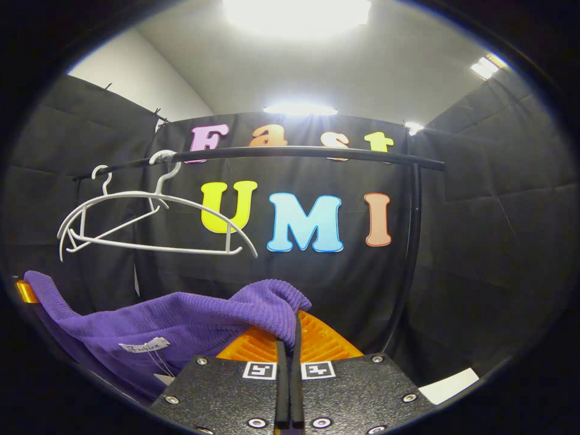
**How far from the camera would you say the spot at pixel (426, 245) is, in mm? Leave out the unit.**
780

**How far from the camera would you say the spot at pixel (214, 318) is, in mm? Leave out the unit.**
113

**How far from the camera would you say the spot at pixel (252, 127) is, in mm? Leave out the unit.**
1065

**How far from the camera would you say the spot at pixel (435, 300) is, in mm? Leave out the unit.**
613

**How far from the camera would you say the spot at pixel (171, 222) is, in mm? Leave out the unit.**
961

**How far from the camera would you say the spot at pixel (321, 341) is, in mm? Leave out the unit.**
85

